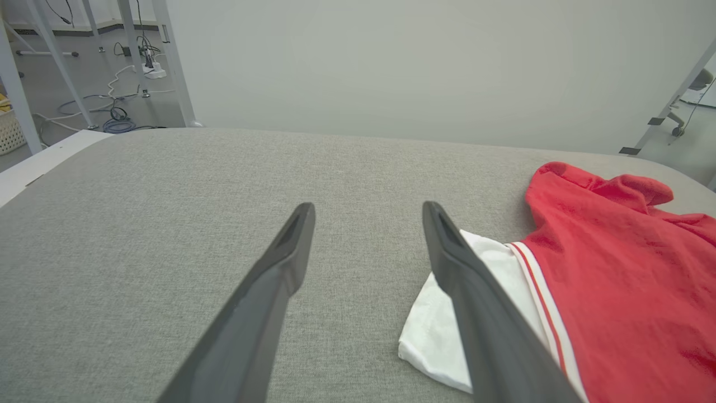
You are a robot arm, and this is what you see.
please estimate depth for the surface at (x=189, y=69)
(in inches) Somewhere near 23.2 inches.
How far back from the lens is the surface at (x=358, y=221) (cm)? Estimated at 27.5 centimeters.
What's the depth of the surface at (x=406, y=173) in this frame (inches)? Maybe 14.0 inches.
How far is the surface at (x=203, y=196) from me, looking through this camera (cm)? 28.8 centimeters or so.
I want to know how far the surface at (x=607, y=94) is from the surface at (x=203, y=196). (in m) Close to 0.877 meters.
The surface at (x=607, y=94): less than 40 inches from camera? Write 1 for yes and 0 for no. 1
